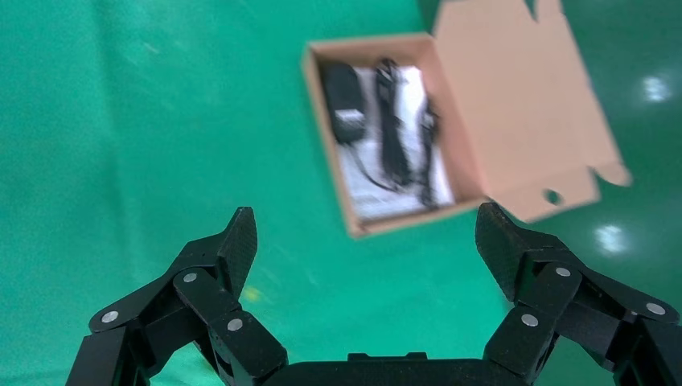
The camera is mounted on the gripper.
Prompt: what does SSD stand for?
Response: solid-state drive

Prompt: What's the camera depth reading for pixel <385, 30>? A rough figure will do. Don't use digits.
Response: five hundred forty-one millimetres

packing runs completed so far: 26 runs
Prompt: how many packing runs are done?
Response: 26 packing runs are done so far.

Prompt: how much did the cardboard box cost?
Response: can't tell from the photo

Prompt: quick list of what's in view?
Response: open cardboard box, black adapter-like item, black cables, white paper, black gripper

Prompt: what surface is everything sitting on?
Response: It's a shiny green surface, like a smooth sheet or mat.

